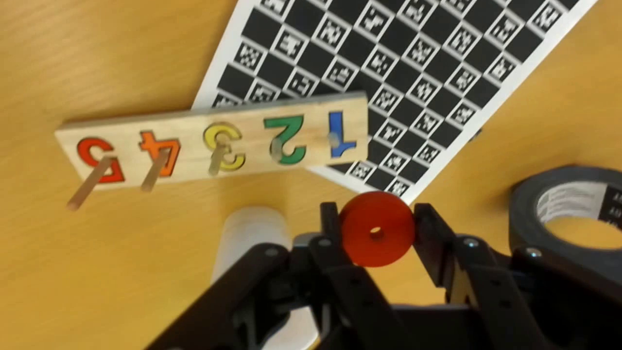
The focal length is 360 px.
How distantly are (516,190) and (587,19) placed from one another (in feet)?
0.511

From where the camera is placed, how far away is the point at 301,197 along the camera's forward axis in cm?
32.2

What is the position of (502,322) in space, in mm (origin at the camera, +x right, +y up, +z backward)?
(43, -33, -81)

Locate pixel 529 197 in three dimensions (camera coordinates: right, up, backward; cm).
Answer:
(20.7, -1.9, -34.0)

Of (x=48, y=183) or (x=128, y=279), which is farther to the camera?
(x=128, y=279)

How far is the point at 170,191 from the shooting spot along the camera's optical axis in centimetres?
29.6

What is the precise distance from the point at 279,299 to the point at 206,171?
172 mm

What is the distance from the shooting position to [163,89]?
0.806ft

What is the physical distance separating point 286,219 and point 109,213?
0.151 metres

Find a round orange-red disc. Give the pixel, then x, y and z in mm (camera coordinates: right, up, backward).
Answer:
[376,249], at (29, -33, -162)

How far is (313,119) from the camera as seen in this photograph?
248mm

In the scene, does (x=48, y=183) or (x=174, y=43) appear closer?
(x=174, y=43)

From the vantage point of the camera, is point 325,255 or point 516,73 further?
point 516,73

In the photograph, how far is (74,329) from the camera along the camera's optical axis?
1.261 feet

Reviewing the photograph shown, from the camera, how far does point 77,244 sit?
0.315 metres

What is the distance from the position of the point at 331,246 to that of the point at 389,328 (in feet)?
0.157

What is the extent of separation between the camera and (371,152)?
284 millimetres

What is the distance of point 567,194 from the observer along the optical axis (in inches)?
13.65
